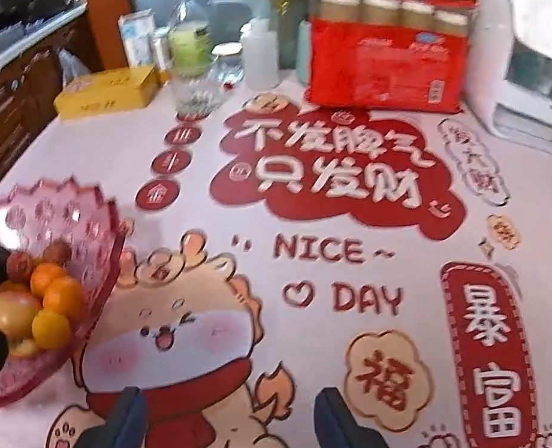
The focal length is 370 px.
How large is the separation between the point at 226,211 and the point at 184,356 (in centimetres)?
17.6

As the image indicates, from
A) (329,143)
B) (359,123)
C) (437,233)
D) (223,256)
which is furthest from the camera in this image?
(359,123)

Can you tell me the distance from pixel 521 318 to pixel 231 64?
23.72 inches

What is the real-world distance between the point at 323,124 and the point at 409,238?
0.786ft

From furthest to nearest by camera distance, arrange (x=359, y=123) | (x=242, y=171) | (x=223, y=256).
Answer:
(x=359, y=123) > (x=242, y=171) > (x=223, y=256)

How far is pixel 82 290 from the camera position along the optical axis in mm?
284

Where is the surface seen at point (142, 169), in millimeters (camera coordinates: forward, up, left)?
(470, 78, 176)

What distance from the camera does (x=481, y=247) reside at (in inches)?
15.11

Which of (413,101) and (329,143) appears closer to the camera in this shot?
(329,143)

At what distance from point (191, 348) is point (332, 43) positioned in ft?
1.516

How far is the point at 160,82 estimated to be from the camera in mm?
659

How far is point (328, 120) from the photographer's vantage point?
0.557 meters

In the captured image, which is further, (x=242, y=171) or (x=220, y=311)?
(x=242, y=171)

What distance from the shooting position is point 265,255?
1.201 ft

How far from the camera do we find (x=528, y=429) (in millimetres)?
237

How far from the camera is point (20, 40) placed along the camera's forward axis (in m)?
1.253

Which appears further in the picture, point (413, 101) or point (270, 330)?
point (413, 101)

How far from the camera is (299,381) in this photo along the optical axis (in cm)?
27.6

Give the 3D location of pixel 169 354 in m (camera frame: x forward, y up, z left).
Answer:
(0.288, -0.110, 0.090)

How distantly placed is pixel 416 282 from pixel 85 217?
34.2 centimetres

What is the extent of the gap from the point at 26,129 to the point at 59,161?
1.196 meters

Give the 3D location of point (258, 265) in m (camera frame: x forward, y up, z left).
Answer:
(0.357, -0.041, 0.017)

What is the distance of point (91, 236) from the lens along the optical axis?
33.3cm
